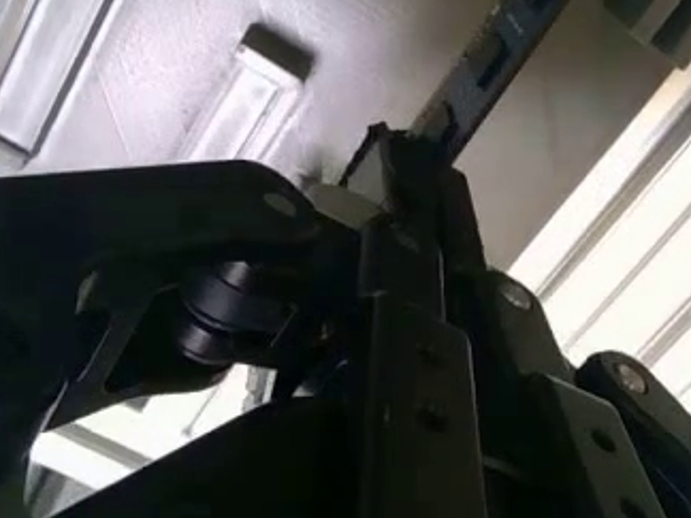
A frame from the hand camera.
Between the point at x=308, y=82 and the point at x=190, y=506, the one that comes first in depth is the point at x=190, y=506.
Between the point at x=527, y=197 and the point at x=414, y=418, the one that comes first in depth is the point at x=414, y=418.
Between the point at x=615, y=60 and the point at x=335, y=314, the one that comes first in depth is the point at x=335, y=314.
The distance between the lens and the point at x=572, y=24 is 190 mm.
Straight-line distance, the point at x=572, y=24 to the point at x=308, y=82: 63 mm.
The 3D distance between the point at x=527, y=197 and the point at x=615, y=60 comes to 39 mm.
